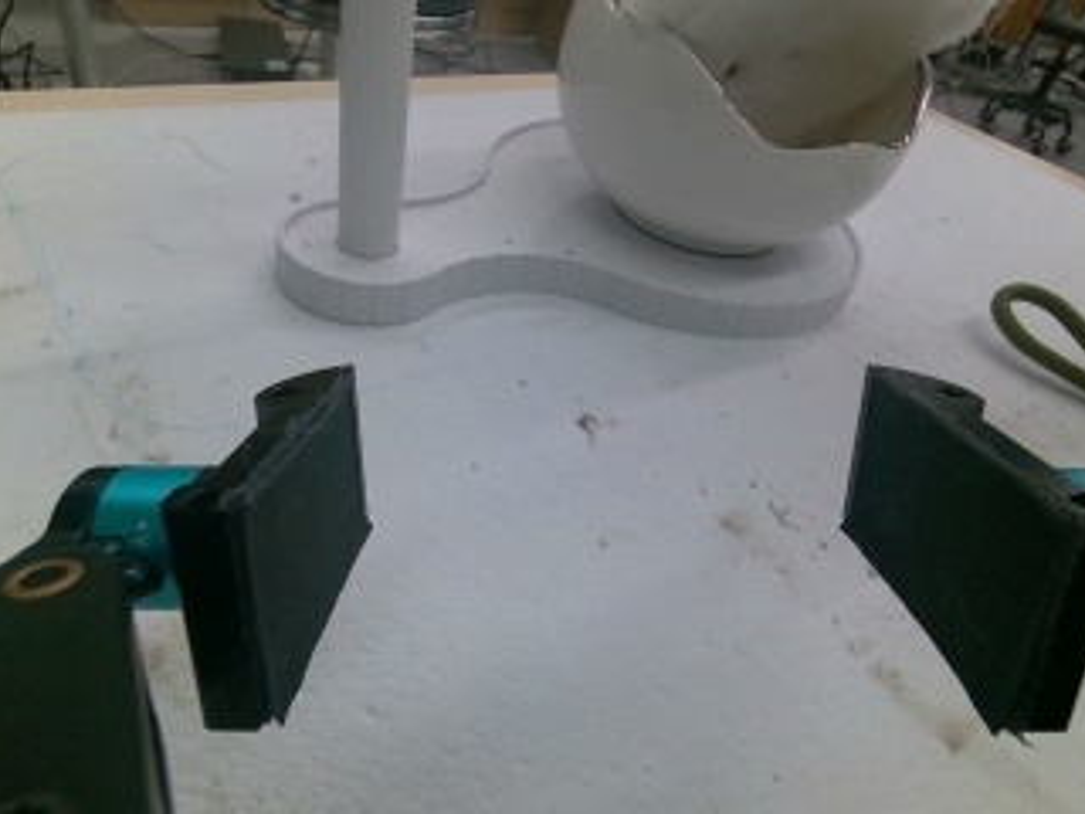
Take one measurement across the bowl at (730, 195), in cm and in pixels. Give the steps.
Real size ≈ 12.1 cm
Edges: (560, 107), (893, 172)
Size in the image = √((893 − 560)² + (172 − 107)²) = 339 px
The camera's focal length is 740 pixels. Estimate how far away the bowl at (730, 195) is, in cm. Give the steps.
Depth = focal length × real size / size in the image = 740 × 12.1 / 339 = 26.4 cm
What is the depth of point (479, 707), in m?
0.150
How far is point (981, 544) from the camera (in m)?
0.080
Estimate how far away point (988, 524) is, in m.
0.079
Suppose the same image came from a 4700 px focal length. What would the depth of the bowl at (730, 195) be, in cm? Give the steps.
Depth = focal length × real size / size in the image = 4700 × 12.1 / 339 = 167.8 cm
